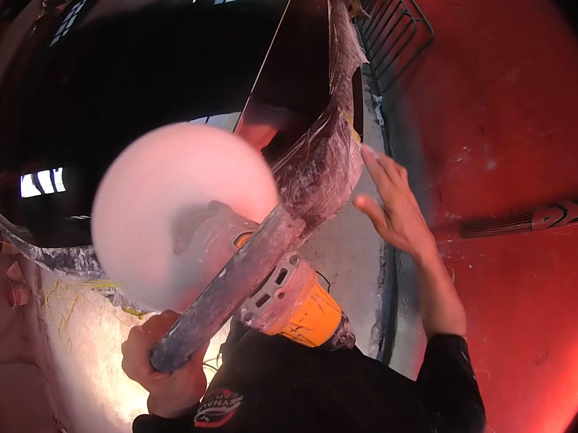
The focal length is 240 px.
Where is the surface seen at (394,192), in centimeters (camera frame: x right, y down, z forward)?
(14.7, -3.5, 30.3)

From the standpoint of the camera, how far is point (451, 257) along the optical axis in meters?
1.194

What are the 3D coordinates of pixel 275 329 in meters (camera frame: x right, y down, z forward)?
(-0.012, 0.109, 0.207)

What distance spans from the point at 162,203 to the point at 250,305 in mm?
141

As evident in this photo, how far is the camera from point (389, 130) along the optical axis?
210.3 centimetres

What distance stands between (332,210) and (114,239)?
1.761 ft

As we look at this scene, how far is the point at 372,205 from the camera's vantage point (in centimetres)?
30.9

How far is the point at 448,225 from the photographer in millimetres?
1214

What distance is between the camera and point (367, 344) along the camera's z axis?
4.731 ft

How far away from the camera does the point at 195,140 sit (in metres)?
0.236

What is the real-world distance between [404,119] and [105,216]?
7.226ft

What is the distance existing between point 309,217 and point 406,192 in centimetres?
30.4

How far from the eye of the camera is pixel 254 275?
0.126m

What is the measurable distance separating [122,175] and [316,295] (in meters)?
0.248

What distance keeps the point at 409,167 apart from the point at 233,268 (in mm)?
2014

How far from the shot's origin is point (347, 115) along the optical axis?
1.668ft

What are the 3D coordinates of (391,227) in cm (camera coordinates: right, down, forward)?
(14.1, 1.4, 30.2)

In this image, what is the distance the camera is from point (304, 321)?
0.776 ft
